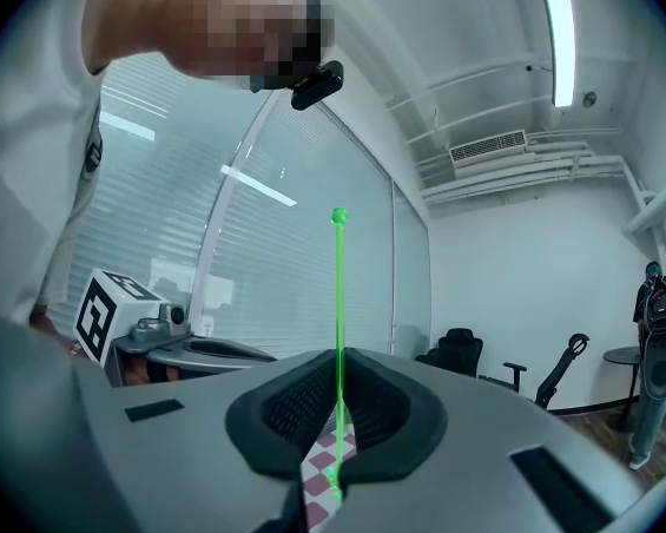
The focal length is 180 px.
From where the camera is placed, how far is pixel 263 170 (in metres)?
0.558

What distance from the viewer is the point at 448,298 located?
196.6 cm

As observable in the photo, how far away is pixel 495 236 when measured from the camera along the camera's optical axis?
169.7 centimetres

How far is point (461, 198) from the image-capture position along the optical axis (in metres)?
2.077

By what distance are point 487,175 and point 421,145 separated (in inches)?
37.30

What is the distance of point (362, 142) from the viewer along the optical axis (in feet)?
3.454

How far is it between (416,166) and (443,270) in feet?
4.788

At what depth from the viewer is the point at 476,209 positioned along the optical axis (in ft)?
6.263

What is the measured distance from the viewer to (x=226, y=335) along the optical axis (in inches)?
17.44

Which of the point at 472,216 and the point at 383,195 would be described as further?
the point at 472,216

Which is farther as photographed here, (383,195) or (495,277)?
(495,277)

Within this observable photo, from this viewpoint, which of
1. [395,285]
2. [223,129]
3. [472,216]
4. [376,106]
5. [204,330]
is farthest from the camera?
[472,216]

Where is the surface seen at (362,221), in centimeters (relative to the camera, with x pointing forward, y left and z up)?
(98.1, -16.6, 25.8)

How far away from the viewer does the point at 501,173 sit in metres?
1.336

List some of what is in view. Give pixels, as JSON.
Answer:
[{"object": "star stick", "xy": [338, 306]}]

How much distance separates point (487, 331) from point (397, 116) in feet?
9.097

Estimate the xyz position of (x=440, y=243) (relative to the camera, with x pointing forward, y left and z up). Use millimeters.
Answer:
(2193, -1474, 309)

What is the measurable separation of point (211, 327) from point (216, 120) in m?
0.651
